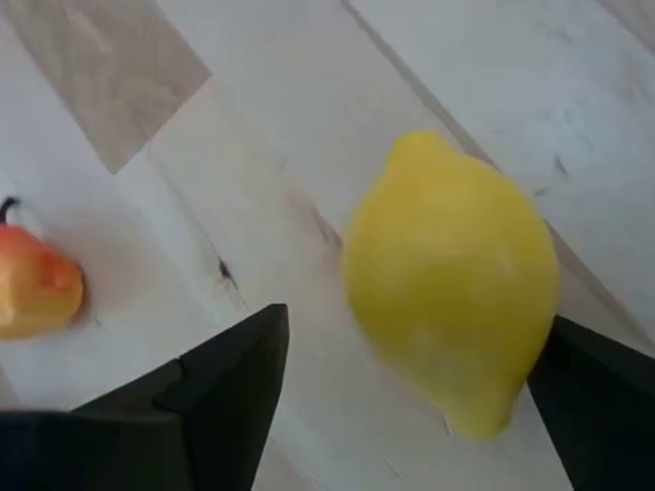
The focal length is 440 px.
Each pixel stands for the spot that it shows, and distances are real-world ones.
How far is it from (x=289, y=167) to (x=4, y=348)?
120mm

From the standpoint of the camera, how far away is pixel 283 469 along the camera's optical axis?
12.8 cm

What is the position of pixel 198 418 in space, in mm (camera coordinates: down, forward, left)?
(24, 62, 18)

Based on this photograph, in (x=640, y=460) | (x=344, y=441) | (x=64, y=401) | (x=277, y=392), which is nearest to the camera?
(x=640, y=460)

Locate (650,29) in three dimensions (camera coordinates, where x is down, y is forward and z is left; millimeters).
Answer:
(-52, 100, -78)

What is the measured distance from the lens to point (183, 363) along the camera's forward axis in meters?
0.07

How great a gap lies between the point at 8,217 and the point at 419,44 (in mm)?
148

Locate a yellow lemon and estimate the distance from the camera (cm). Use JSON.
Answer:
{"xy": [452, 278], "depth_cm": 8.1}

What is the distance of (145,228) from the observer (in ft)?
0.47

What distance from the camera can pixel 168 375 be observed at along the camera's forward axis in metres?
0.07

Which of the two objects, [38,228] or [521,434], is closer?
[521,434]

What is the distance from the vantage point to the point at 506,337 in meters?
0.08

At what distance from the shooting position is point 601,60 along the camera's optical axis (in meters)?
0.10

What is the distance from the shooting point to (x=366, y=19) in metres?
0.12

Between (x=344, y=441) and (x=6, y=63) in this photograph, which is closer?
(x=344, y=441)

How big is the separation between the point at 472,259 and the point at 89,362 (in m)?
0.13

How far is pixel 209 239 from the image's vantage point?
13.7cm

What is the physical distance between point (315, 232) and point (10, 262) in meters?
0.09

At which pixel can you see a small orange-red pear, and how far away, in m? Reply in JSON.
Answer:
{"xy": [8, 284], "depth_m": 0.129}
